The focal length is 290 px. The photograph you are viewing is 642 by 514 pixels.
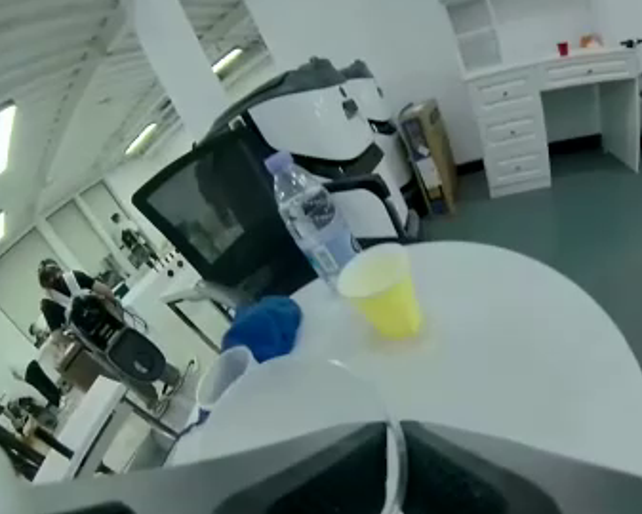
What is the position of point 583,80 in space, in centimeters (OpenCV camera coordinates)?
(127.3, -96.9, 95.9)

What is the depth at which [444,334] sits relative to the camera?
0.248 metres

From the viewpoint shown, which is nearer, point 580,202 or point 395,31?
point 580,202

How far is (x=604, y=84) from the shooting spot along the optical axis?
44.99 inches

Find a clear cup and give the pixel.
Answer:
(225,379)

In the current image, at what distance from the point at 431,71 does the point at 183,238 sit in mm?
1901

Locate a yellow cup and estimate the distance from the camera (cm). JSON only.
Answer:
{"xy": [385, 294], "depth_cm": 24.0}

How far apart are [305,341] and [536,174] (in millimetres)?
1739

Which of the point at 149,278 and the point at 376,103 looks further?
the point at 149,278

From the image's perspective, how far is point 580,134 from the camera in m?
1.493

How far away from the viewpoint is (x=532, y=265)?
0.819 feet

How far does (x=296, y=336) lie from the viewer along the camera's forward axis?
36.6 centimetres

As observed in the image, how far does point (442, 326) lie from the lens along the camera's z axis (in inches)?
10.07

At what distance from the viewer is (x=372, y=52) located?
1.824 meters

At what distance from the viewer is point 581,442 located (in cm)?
11.1

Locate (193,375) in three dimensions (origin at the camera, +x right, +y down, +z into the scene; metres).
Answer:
(-1.062, 0.928, 2.203)

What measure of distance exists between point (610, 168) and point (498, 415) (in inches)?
82.23

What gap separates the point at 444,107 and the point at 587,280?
1.587 metres

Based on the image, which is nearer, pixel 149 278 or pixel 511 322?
pixel 511 322
